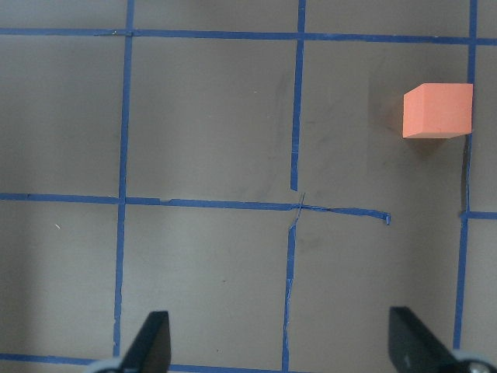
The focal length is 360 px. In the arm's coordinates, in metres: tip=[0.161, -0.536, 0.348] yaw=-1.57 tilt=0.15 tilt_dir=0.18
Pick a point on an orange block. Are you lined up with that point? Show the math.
Orange block: pixel (438, 109)
Spot straight below the gripper: (268, 239)
Offset right in the image ≈ 0.210 m
Offset up in the image ≈ 0.160 m
Image right, in the arm's axes = (cos(yaw), sin(yaw)) = (cos(-1.57), sin(-1.57)) = (0.001, -1.000)
Image up, in the arm's axes = (-sin(yaw), cos(yaw)) = (1.000, 0.001)
Move = offset right · image right + offset up · image up = 0.210 · (0.001, -1.000) + 0.160 · (1.000, 0.001) = (0.160, -0.210) m
New position = tip + move = (0.161, -0.536) + (0.160, -0.210) = (0.321, -0.746) m
Length of the move = √(0.160² + (-0.210)²) = 0.264 m
Lined up (within 0.02 m)? 0.264 ≥ 0.02, so no
